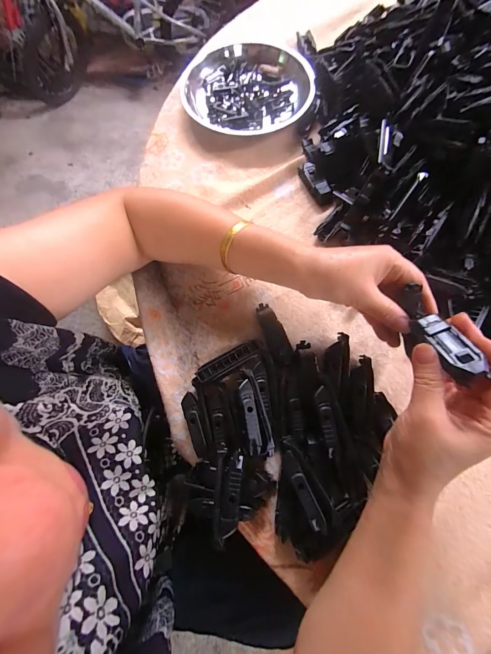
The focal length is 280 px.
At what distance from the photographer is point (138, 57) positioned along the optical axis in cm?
141.1

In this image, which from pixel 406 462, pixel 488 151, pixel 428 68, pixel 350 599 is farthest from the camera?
pixel 428 68

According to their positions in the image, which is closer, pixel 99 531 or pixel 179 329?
pixel 99 531

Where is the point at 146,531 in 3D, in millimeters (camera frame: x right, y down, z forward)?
(-89, 184, 251)

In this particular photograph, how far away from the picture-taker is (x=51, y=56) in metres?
1.249

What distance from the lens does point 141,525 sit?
252 mm

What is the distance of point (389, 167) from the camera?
0.302 m

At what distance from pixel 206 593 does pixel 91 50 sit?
2163mm

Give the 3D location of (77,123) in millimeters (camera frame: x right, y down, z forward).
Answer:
(-858, -1042, 1428)

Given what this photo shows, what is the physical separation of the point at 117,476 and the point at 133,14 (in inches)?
70.79

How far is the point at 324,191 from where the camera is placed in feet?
1.182

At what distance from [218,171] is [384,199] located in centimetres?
21.6

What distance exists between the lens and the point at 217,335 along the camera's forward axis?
1.069ft

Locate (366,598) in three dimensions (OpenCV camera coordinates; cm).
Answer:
(9.6, 21.5, 22.0)

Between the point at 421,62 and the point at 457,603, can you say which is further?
the point at 421,62

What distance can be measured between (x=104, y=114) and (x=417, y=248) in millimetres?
1780

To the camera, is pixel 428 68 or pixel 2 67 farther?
pixel 2 67

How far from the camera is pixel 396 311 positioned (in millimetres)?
243

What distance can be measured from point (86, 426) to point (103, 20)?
6.763 ft

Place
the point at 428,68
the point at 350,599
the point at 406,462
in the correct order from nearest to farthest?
the point at 406,462 → the point at 350,599 → the point at 428,68

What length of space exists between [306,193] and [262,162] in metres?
0.077

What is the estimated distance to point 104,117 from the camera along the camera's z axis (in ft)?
4.741

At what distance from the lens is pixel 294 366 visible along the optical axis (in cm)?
29.3
